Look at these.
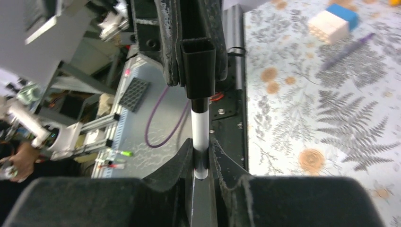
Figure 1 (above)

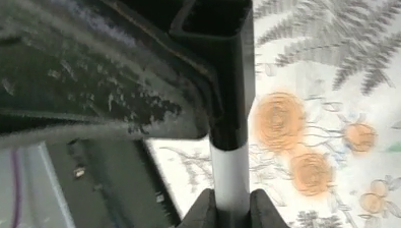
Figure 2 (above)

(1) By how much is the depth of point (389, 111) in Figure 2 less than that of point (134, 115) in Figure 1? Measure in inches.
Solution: 19.3 inches
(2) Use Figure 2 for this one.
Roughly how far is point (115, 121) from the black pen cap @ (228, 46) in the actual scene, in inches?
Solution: 1.1 inches
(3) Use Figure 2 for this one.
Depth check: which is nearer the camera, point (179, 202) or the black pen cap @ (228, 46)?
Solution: The black pen cap @ (228, 46)
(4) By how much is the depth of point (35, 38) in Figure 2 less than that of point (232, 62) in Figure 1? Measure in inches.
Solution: 18.5 inches
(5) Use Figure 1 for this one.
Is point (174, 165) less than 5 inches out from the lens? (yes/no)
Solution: Yes
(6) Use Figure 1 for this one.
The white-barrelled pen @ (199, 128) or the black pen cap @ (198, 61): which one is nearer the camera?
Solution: The black pen cap
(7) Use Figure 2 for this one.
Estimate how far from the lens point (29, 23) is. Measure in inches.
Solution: 2.9 inches
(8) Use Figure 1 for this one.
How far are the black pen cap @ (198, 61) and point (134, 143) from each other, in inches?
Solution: 24.9 inches
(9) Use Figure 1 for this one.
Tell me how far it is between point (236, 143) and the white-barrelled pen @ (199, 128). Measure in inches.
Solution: 13.7 inches
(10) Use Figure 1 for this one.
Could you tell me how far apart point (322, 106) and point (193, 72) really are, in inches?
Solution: 14.6 inches
